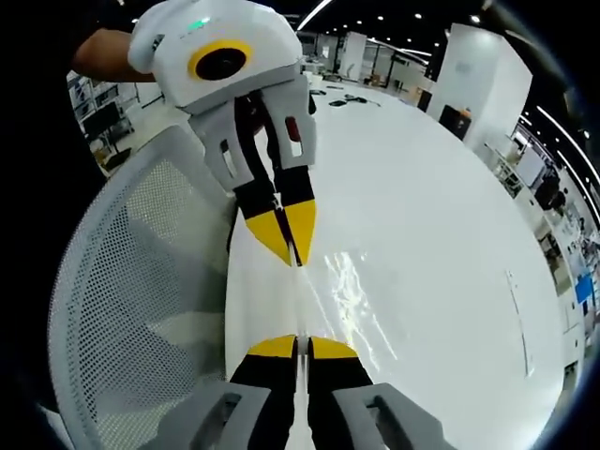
Query: Which object lies further away from the lens, point (298, 208) or the bag at pixel (323, 282)?
Result: Between the bag at pixel (323, 282) and point (298, 208), the one that lies farther from the camera is the bag at pixel (323, 282).
Query: Estimate the distance between the camera and point (406, 153).
Result: Along the camera's viewing axis, point (406, 153) is 20.0 inches out.
Query: is point (190, 141) further away than 15 inches from cam
Yes or no?
Result: No
